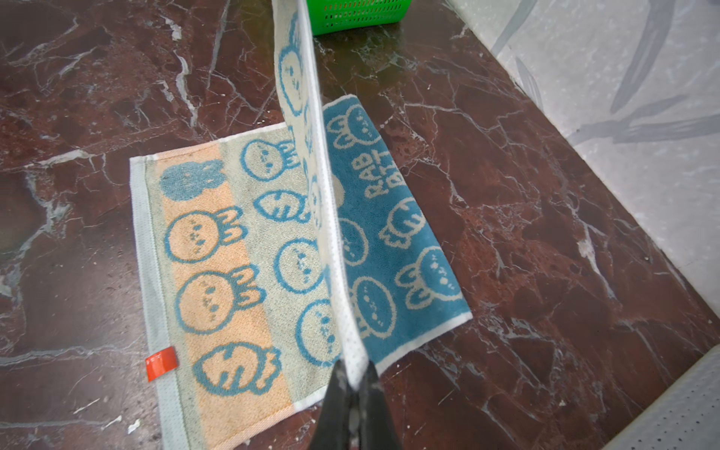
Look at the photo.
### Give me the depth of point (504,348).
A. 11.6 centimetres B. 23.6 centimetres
B

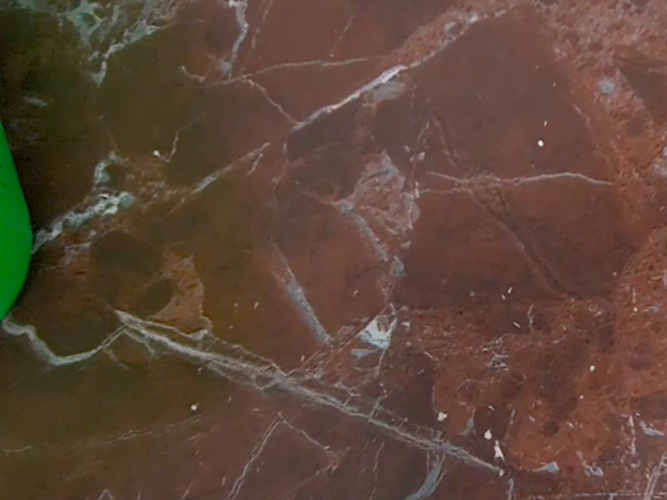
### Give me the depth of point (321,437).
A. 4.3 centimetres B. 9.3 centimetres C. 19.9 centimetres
C

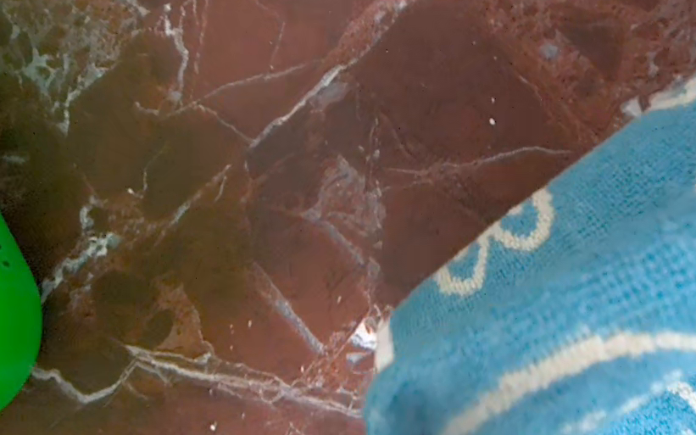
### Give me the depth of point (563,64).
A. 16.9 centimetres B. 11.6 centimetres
A

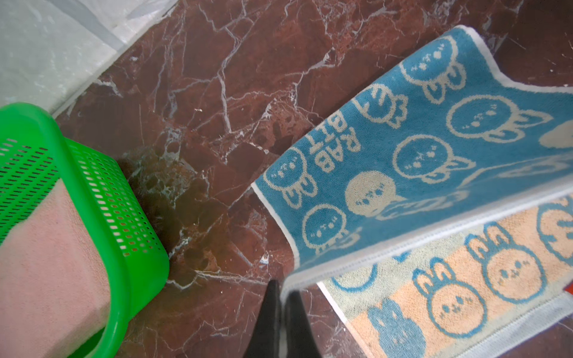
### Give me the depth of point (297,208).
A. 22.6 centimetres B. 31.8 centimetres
A

